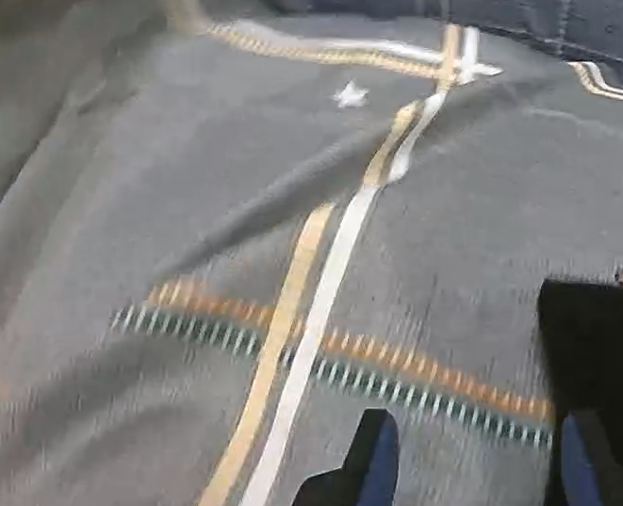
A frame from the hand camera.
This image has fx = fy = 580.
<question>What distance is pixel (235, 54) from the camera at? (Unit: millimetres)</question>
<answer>Roughly 288mm</answer>
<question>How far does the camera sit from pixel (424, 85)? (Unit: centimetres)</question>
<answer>Roughly 26.4cm</answer>
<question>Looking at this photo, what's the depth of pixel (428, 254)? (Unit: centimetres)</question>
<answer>Roughly 20.4cm</answer>
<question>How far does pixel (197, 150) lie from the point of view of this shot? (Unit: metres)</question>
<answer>Roughly 0.244m</answer>
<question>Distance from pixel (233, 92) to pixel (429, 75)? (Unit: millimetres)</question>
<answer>Roughly 95mm</answer>
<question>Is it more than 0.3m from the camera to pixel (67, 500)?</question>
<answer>No</answer>
